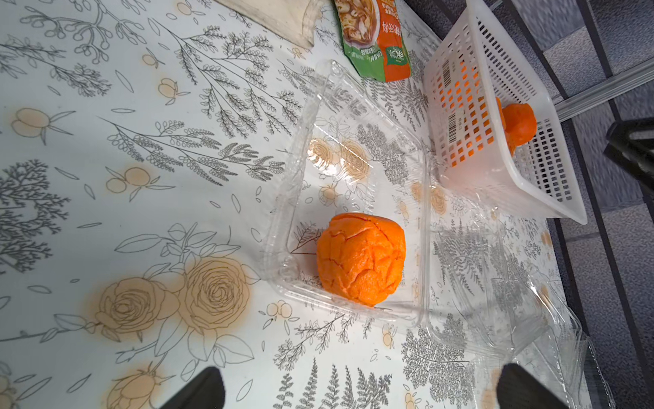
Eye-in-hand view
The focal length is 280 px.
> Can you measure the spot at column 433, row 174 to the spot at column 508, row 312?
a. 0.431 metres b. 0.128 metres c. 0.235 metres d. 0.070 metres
c.
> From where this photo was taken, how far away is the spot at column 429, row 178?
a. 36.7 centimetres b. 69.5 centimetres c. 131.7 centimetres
a.
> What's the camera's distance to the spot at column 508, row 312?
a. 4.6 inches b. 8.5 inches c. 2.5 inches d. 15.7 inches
d.
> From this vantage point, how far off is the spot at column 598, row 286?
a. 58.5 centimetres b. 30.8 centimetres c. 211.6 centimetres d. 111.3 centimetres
a.
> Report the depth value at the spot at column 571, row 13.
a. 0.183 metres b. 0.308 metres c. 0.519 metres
c.
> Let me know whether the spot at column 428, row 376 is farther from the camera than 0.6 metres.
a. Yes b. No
b.
